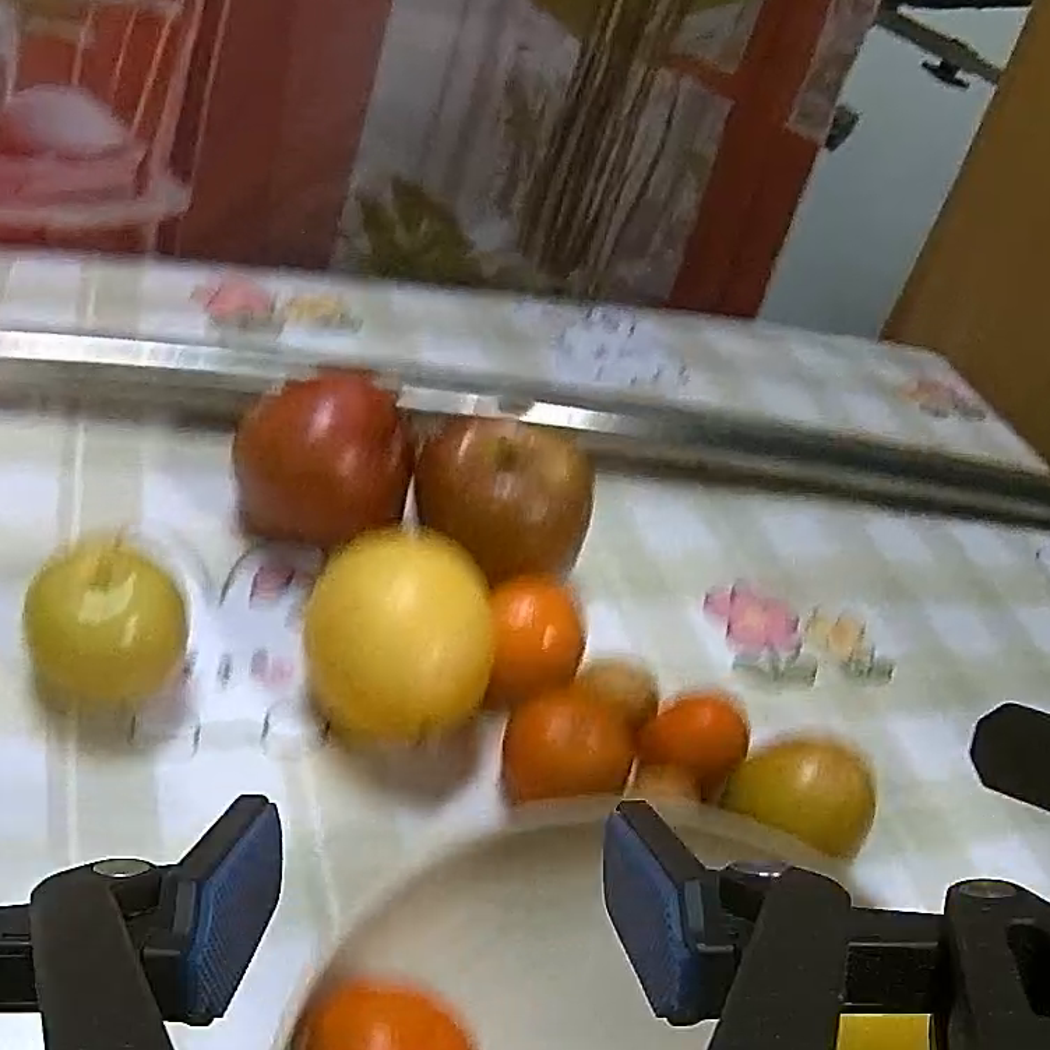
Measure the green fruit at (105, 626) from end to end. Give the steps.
Physical span: about 4.3 cm
Endpoints: (105, 538), (105, 703)
Span in the image = 703 - 538 = 165 px
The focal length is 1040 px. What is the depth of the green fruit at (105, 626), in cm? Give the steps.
Distance from the camera = focal length * physical span / span in the image = 1040 * 4.3 / 165 = 27.1 cm
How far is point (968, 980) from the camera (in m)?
0.073
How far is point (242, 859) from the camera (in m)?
0.113
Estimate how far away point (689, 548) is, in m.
0.411
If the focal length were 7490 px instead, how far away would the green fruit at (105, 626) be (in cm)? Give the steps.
Distance from the camera = focal length * physical span / span in the image = 7490 * 4.3 / 165 = 195.2 cm
